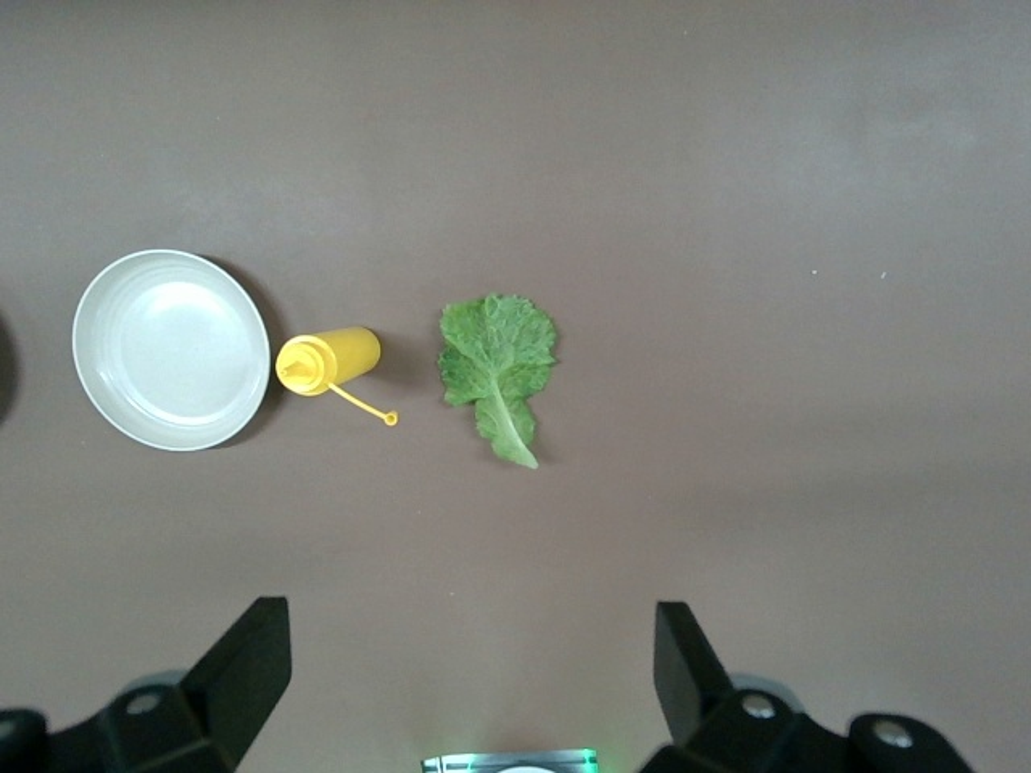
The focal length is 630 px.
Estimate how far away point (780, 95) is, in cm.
56.4
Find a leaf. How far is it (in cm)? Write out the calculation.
Position in the image: (495, 361)
Edges: (491, 444), (500, 294)
Apparent size = √((500 - 491)² + (444 - 294)²) = 150 px
True size ≈ 14.5 cm
Distance from the camera = focal length · true size / apparent size = 630 · 14.5 / 150 = 60.9 cm
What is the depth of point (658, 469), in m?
0.63
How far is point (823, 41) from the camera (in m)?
0.56
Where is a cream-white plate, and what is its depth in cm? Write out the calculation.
Position in the image: (169, 338)
Edges: (171, 250), (171, 450)
Apparent size = 450 - 250 = 200 px
True size ≈ 19.9 cm
Distance from the camera = focal length · true size / apparent size = 630 · 19.9 / 200 = 62.7 cm
